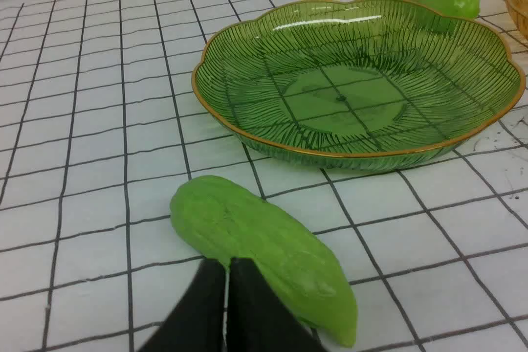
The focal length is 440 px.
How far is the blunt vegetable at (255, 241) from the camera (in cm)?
25.4
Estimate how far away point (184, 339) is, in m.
0.077
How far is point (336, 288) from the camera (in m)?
0.214
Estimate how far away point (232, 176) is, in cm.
32.4
